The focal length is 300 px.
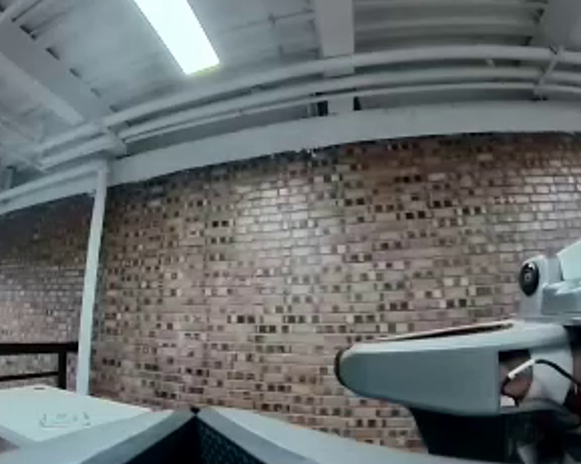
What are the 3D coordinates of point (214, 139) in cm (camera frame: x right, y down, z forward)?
(-57.9, -75.0, 234.5)

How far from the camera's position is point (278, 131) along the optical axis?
7.485 ft

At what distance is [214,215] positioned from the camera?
2153mm

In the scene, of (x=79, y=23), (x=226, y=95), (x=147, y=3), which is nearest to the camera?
(x=147, y=3)

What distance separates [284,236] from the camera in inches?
80.48

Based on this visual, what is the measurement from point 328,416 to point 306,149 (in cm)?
176.4

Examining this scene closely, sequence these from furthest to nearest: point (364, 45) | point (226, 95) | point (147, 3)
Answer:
point (226, 95) > point (364, 45) > point (147, 3)

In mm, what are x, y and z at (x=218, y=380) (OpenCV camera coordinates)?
(-431, 970, 1793)

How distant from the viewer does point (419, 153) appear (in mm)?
2107

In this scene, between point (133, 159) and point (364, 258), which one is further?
point (133, 159)

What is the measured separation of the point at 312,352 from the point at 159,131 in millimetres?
1897

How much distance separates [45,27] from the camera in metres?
1.375

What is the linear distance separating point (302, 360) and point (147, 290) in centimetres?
121.6

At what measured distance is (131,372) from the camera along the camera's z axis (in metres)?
1.851

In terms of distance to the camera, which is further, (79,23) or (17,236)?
(17,236)

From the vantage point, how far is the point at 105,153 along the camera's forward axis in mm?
2456

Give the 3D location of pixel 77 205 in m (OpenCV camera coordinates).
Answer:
(-1.953, -0.293, 2.370)

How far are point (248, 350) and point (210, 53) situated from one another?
5.573 feet

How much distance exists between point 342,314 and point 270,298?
458mm

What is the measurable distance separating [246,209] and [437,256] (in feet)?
4.154

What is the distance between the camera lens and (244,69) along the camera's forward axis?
216.6 cm

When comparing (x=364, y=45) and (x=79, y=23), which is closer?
(x=79, y=23)

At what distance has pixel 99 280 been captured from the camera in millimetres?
2112
